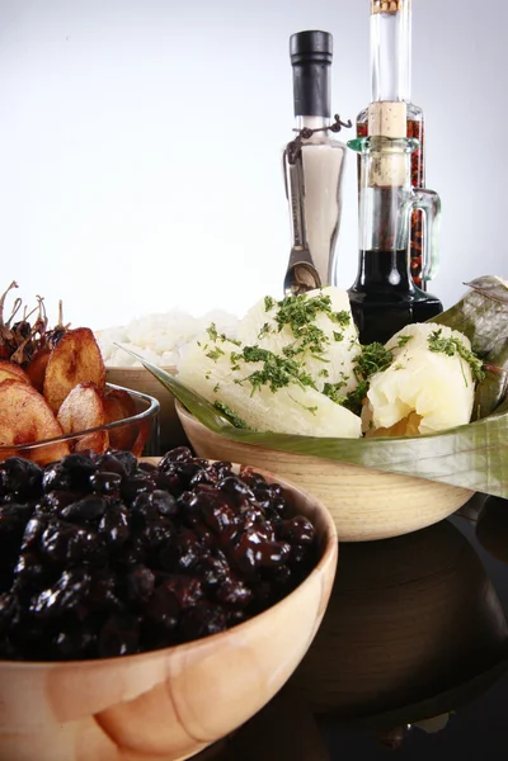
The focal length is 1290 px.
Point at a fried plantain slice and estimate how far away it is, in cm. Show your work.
Location: (73, 365)
Opposite edges: (50, 406), (92, 331)
Apparent size = √((92 - 50)² + (406 - 331)²) = 86 px
True size ≈ 5.5 cm
Depth = focal length · true size / apparent size = 1290 · 5.5 / 86 = 82.5 cm
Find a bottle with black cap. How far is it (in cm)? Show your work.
Location: (311, 168)
Opposite edges: (309, 289), (314, 31)
Apparent size = √((314 - 309)² + (289 - 31)²) = 258 px
True size ≈ 24.3 cm
Depth = focal length · true size / apparent size = 1290 · 24.3 / 258 = 121.5 cm
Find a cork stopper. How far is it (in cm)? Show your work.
Location: (390, 128)
Opposite edges: (387, 100), (387, 185)
Apparent size = 185 - 100 = 85 px
True size ≈ 6.3 cm
Depth = focal length · true size / apparent size = 1290 · 6.3 / 85 = 95.6 cm
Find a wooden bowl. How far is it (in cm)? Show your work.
Location: (342, 486)
Opposite edges: (187, 435), (451, 514)
Apparent size = √((451 - 187)² + (514 - 435)²) = 276 px
True size ≈ 16.3 cm
Depth = focal length · true size / apparent size = 1290 · 16.3 / 276 = 76.2 cm
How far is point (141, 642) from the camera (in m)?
0.59
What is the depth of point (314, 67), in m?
1.18
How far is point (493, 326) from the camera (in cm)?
89.7
